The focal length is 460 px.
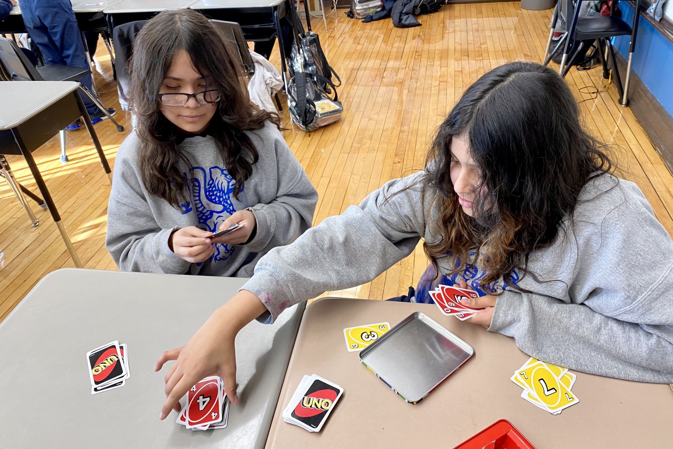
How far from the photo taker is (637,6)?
115 inches

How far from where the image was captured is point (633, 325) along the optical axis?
0.79 metres

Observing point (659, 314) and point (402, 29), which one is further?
point (402, 29)

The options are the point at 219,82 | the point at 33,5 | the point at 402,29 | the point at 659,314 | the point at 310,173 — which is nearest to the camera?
the point at 659,314

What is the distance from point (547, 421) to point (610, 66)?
4.00 metres

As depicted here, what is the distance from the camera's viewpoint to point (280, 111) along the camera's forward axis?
3547 millimetres

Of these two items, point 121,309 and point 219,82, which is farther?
point 219,82

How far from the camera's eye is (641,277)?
743 mm

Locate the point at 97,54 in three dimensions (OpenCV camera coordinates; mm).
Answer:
(-2766, -1966, 5305)

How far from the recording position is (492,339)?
2.72 feet

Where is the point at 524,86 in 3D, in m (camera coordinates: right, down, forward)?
(0.29, -0.21, 0.71)

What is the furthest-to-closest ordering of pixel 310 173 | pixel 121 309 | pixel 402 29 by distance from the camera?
pixel 402 29 > pixel 310 173 > pixel 121 309

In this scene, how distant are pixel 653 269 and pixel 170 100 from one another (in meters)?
1.08

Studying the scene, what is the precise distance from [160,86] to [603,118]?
3.08 meters

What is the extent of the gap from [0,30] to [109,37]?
0.85 meters

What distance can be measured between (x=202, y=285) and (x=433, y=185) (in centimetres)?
55

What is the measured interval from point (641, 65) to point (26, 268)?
13.4 feet

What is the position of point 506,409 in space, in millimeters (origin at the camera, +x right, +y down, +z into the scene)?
(263, 287, 710)

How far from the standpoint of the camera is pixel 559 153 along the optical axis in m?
0.74

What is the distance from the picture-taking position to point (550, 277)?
83 cm

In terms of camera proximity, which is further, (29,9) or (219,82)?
(29,9)

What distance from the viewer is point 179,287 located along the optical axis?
1.02m

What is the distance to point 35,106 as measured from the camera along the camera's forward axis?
197 cm
